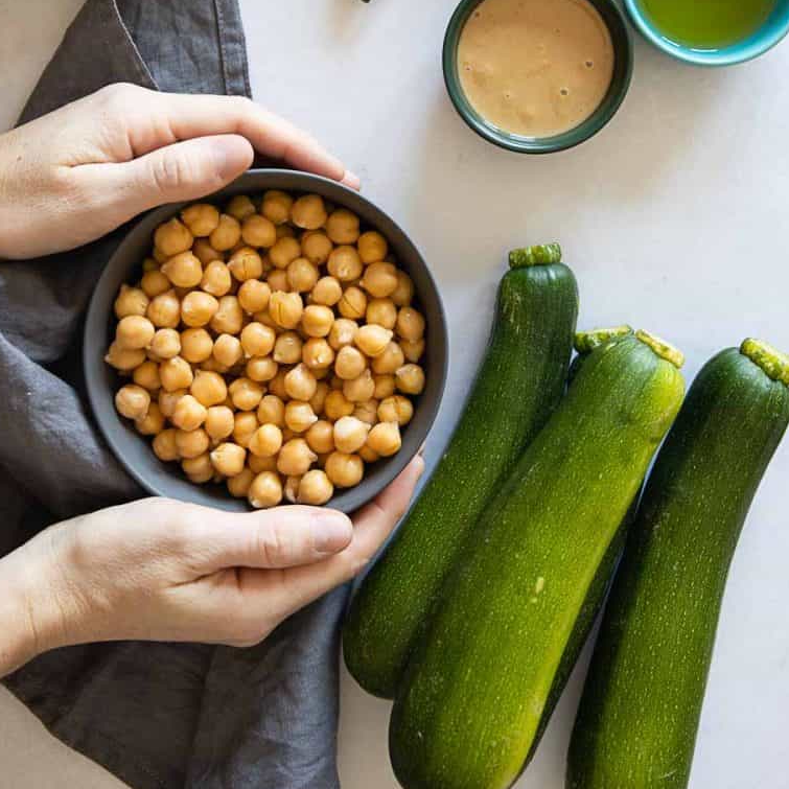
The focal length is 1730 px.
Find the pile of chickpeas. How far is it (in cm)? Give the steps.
Pixel: (269, 348)
Opposite edges: (153, 241), (388, 455)
Apparent span = √((388 - 153)² + (455 - 241)²) = 318 px
Actual span ≈ 12.2 cm
Distance = focal length · actual span / apparent span = 1730 · 12.2 / 318 = 66.4 cm
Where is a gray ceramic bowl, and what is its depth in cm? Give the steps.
Pixel: (131, 272)
Opposite edges: (87, 378), (441, 309)
Apparent span = √((441 - 87)² + (378 - 309)²) = 361 px
Actual span ≈ 13.8 cm
Distance = focal length · actual span / apparent span = 1730 · 13.8 / 361 = 66.1 cm
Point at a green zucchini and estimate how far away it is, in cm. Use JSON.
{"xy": [670, 604], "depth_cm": 67.4}
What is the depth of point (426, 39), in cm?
72.7
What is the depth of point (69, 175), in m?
0.65
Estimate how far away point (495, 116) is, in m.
0.70
